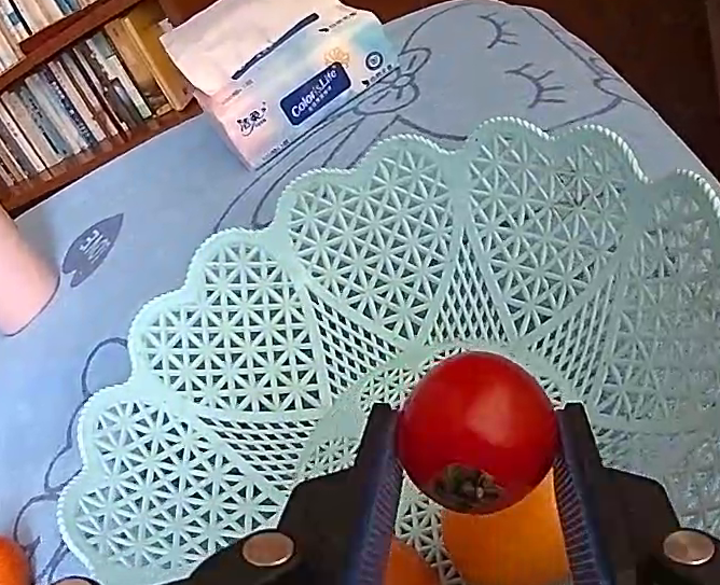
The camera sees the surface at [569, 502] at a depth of 0.097 metres.
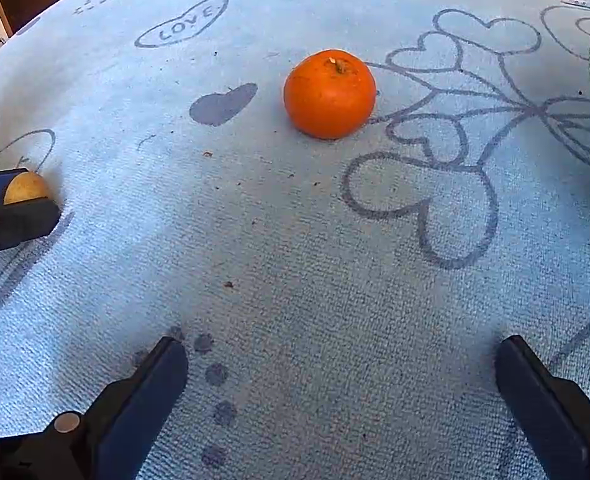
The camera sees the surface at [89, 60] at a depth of 0.246 metres.
